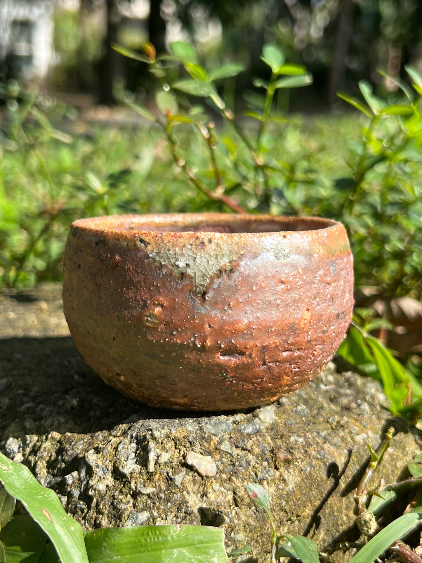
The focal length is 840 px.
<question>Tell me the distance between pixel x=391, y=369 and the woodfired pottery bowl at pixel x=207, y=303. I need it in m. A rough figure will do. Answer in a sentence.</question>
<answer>The distance of pixel x=391, y=369 from the woodfired pottery bowl at pixel x=207, y=303 is about 0.10 m.</answer>
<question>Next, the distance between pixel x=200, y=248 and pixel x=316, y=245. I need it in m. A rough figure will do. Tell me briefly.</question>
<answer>The distance from pixel x=200, y=248 to pixel x=316, y=245 is 0.04 m.</answer>
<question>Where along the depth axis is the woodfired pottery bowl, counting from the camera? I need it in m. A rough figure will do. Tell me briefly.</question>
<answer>The depth at the woodfired pottery bowl is 0.23 m.</answer>
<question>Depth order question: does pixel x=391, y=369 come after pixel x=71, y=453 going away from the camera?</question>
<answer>yes</answer>
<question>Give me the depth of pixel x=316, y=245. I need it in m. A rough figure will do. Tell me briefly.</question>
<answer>Looking through the camera, pixel x=316, y=245 is about 0.24 m away.</answer>
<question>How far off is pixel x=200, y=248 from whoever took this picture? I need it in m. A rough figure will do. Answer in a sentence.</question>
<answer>In this image, the depth of pixel x=200, y=248 is roughly 0.23 m.</answer>
